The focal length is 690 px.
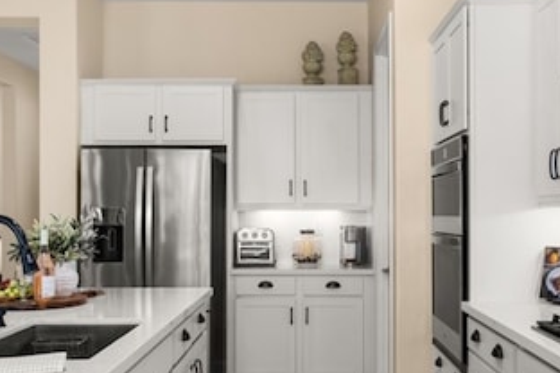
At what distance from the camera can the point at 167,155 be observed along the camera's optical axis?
484 cm

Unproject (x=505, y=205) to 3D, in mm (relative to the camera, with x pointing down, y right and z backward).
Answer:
(86, 1021, -3098)

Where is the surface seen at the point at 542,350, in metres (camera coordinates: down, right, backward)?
(0.48, 0.76, -1.96)

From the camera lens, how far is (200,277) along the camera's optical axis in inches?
188

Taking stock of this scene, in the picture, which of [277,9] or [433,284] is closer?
[433,284]

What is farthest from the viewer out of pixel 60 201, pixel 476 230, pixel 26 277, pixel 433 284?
pixel 60 201

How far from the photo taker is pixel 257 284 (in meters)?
4.98

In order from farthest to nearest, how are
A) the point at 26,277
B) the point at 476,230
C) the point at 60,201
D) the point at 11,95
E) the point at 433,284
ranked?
1. the point at 11,95
2. the point at 60,201
3. the point at 433,284
4. the point at 476,230
5. the point at 26,277

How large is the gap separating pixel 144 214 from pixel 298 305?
1266 millimetres

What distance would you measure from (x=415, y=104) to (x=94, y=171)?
90.2 inches

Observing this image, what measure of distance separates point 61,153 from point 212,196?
1.12 meters

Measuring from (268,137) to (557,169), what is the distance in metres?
2.69

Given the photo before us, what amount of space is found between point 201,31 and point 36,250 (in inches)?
125

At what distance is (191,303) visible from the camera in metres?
2.89

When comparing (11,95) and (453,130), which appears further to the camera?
(11,95)

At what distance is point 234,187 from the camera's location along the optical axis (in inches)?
202

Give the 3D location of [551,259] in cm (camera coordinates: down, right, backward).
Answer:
(32, 121, -301)

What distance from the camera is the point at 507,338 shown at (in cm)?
237

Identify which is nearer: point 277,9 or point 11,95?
point 277,9

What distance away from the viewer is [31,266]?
214 cm

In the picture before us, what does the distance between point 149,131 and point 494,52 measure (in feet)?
8.85

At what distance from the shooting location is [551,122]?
2.88 m

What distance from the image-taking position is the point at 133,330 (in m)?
2.21
